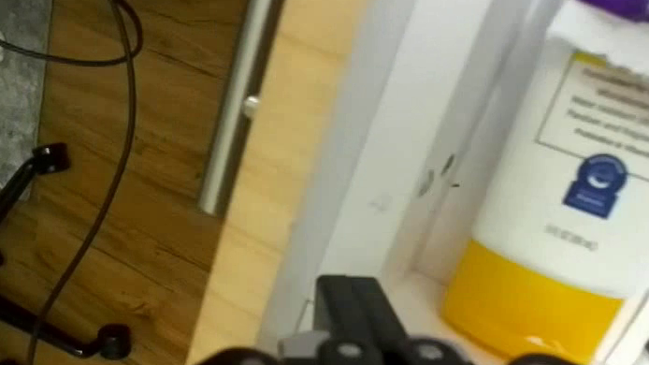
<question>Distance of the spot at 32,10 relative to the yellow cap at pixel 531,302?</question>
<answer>1236 millimeters</answer>
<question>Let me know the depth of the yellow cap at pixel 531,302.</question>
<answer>198 millimeters</answer>
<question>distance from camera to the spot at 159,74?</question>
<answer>1151 millimeters</answer>
